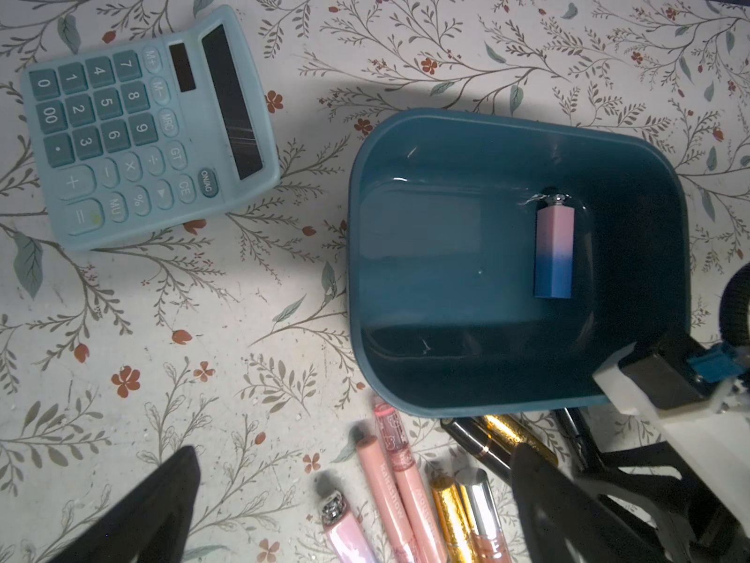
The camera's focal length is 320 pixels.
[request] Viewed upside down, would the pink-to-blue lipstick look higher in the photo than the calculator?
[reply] yes
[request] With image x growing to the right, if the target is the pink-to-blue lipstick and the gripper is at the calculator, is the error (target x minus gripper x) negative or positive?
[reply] positive
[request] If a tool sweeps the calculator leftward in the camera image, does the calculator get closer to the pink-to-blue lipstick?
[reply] no
